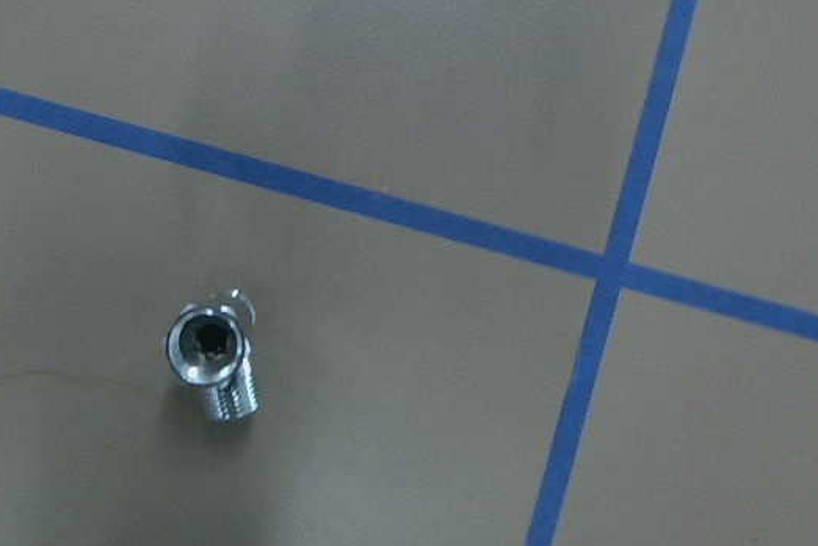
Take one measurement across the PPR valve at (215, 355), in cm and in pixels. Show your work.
Physical span ≈ 2.5 cm
Opposite edges: (169, 358), (252, 354)
Span in the image = sqrt((252 - 169)^2 + (358 - 354)^2) = 83 px
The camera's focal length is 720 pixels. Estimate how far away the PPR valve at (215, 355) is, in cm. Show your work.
Distance = focal length * physical span / span in the image = 720 * 2.5 / 83 = 21.7 cm
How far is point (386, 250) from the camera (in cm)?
28.0
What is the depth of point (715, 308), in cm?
28.2
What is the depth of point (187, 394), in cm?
27.7
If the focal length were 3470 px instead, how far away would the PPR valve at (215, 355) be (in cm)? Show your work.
Distance = focal length * physical span / span in the image = 3470 * 2.5 / 83 = 104.5 cm
